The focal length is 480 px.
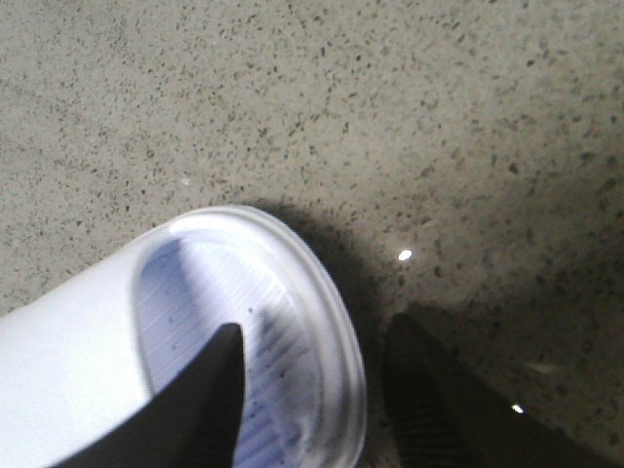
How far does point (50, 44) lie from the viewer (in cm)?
26.5

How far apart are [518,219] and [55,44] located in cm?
25.8

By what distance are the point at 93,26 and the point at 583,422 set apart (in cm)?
26.5

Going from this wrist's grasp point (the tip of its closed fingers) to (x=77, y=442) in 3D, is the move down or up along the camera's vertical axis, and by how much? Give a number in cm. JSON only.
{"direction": "down", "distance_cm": 2.1}

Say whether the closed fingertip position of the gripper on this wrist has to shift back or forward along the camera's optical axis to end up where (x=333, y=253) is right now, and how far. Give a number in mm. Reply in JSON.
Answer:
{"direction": "forward", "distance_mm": 28}

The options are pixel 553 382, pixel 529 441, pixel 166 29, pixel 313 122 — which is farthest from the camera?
pixel 166 29

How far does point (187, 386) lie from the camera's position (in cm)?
8.4

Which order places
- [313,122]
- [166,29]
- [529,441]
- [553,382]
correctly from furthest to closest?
[166,29] → [313,122] → [553,382] → [529,441]

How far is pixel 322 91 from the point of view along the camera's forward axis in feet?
0.534

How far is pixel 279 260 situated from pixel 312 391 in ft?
0.104

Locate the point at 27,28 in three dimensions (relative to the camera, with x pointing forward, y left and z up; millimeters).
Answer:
(284, 170, 115)

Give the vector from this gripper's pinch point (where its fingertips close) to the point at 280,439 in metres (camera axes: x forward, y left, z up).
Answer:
(0.000, 0.009, -0.021)

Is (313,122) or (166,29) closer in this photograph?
(313,122)

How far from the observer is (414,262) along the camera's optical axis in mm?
132

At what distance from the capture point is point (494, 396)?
7.8 cm

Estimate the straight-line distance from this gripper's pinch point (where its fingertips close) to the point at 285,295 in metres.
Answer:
0.016

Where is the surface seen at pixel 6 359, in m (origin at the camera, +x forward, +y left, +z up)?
(0.133, 0.086, -0.037)

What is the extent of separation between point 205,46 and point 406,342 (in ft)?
0.507

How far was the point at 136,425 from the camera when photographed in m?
0.072

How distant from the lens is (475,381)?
8.3 centimetres

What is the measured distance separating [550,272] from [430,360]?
0.045 metres

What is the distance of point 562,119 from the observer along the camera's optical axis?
0.122 m

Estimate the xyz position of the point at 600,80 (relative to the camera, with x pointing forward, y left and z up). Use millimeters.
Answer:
(119, -71, 36)

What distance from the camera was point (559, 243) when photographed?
0.115m

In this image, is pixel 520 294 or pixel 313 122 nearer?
pixel 520 294

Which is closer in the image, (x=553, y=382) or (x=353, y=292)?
(x=553, y=382)
